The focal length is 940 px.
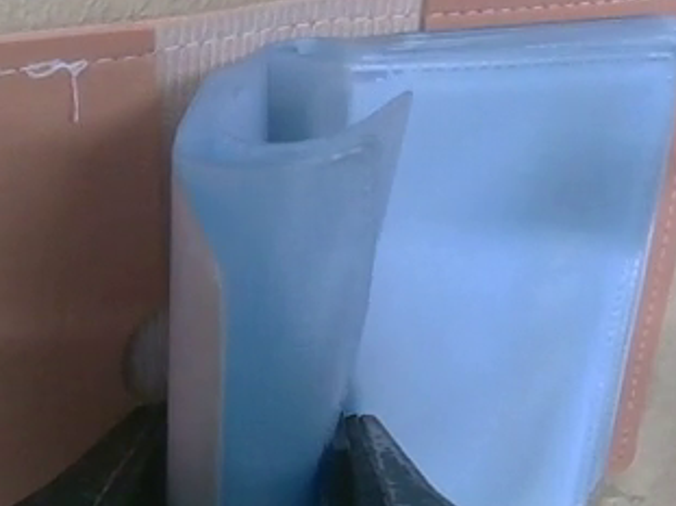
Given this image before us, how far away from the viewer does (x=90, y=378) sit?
14.5 cm

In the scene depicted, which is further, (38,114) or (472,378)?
(472,378)

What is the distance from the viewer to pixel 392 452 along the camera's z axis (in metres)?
0.12

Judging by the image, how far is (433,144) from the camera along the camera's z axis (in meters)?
0.14

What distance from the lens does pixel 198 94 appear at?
0.416 feet

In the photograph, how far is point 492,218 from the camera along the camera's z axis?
0.15 m

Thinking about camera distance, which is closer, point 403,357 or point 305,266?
point 305,266

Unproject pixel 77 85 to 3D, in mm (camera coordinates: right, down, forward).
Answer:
(-35, -23, 126)

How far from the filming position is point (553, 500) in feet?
0.59

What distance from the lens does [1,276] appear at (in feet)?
0.43

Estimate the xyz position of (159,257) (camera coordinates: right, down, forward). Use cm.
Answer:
(-2.7, 0.1, 14.1)

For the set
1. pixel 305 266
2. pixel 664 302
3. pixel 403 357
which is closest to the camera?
pixel 305 266

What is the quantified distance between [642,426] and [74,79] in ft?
0.50

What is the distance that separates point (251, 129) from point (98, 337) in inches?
1.65

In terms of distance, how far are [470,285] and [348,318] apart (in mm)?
35

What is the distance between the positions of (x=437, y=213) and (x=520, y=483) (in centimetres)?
6.1

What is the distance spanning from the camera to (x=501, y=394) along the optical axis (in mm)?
163

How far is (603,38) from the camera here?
14.4 cm

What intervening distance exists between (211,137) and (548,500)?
0.11 meters

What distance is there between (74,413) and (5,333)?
1.9 centimetres

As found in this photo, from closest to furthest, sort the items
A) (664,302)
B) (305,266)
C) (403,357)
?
(305,266)
(403,357)
(664,302)

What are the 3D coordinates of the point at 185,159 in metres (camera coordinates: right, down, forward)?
(-0.017, -0.010, 0.105)
